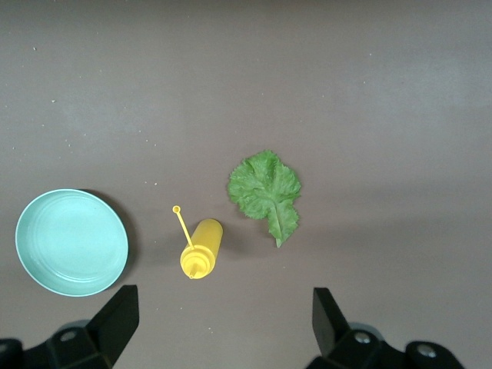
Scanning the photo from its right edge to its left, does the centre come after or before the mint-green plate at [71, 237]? before
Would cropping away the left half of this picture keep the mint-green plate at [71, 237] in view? no
